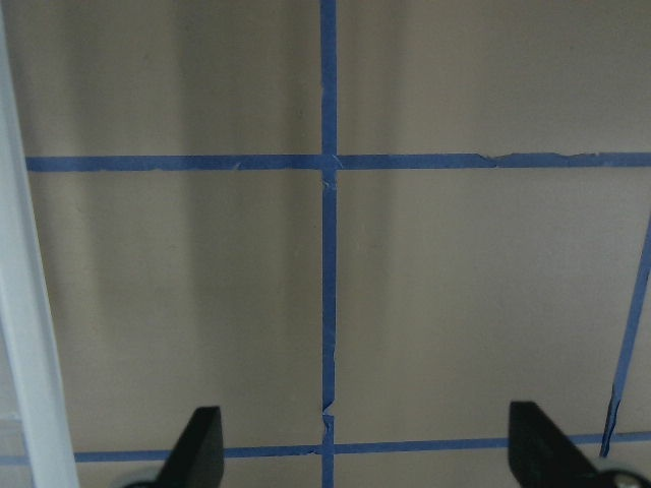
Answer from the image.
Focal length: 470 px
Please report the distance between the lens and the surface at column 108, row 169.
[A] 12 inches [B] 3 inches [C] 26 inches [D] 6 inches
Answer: A
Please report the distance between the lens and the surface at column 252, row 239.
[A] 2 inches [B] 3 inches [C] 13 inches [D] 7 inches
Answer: C
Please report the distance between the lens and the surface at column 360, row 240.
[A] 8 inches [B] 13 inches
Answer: B
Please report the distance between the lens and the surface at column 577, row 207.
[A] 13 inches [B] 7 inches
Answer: A
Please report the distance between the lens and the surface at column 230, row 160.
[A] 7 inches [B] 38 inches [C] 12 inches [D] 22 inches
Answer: C
